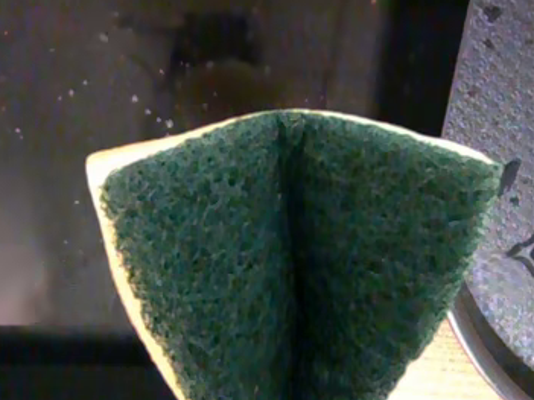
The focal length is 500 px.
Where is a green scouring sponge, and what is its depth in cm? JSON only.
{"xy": [289, 218], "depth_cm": 8.1}
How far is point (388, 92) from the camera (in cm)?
17.0
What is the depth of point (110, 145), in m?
0.168
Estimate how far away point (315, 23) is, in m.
0.164
